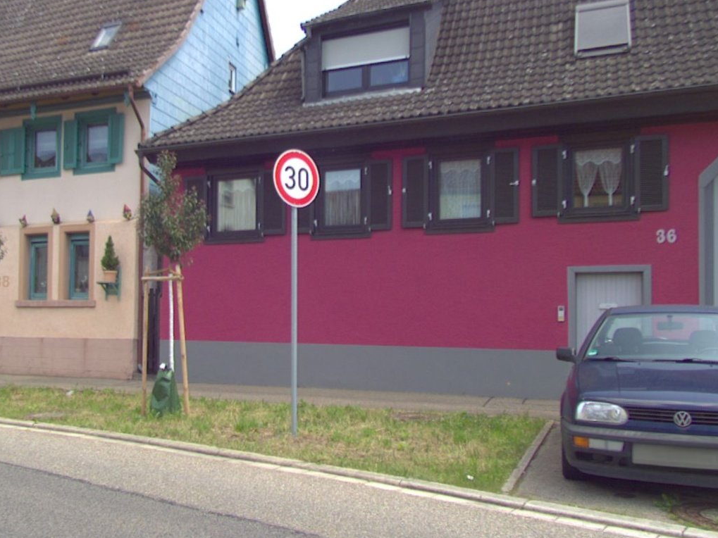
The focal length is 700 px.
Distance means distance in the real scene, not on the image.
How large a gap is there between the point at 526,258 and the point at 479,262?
72 centimetres

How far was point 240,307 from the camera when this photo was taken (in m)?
13.0

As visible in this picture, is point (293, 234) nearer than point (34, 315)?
Yes

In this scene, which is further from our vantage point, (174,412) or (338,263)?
(338,263)

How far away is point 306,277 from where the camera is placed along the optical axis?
1267cm

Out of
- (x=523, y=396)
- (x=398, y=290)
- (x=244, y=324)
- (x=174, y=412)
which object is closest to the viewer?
(x=174, y=412)

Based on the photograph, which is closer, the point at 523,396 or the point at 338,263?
the point at 523,396

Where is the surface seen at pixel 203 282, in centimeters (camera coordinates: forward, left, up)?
(1327, 299, -25)

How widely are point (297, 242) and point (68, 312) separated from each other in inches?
213

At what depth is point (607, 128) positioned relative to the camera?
11263 mm

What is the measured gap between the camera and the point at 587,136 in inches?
452

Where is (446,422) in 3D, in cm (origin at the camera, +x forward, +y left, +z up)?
(892, -106, -186)

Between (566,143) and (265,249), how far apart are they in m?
5.34

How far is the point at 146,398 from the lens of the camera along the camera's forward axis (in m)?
11.0

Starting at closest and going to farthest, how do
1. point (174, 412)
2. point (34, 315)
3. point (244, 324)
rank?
point (174, 412), point (244, 324), point (34, 315)

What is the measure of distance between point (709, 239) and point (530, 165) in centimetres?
270

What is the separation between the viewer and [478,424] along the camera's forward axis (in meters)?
8.83

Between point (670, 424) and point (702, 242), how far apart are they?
649cm

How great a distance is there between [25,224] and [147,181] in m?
3.21

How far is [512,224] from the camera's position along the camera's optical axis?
11.7 meters

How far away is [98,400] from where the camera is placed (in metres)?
10.6

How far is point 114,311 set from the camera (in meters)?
13.9

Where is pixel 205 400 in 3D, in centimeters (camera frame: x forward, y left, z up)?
(1043, 233, -194)
